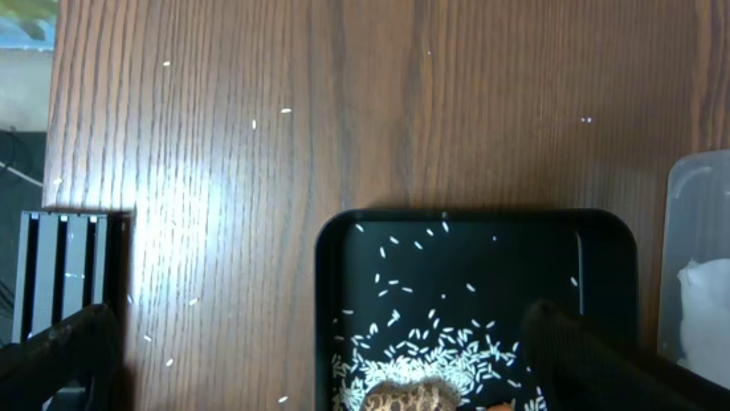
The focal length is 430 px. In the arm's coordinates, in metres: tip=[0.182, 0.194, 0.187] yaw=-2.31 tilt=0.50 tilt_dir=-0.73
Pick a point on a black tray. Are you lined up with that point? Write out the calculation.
Black tray: at (510, 252)
Where the gripper would land: (320, 242)
Gap right in the image ~ 0.127 m
Gap up in the image ~ -0.009 m
Image right, in the arm's axes = (cos(yaw), sin(yaw)) = (cos(-2.31), sin(-2.31)) = (-0.674, -0.739)
Image up, in the arm's axes = (-sin(yaw), cos(yaw)) = (0.739, -0.674)
Move = gap right * image right + gap up * image up = 0.127 * (-0.674, -0.739) + (-0.009) * (0.739, -0.674) = (-0.092, -0.088) m
New position = tip + move = (0.182, 0.194) + (-0.092, -0.088) = (0.090, 0.106) m
Length of the move = sqrt((-0.092)**2 + (-0.088)**2) = 0.127 m
Lined up (within 0.02 m)? 0.127 >= 0.02, so no
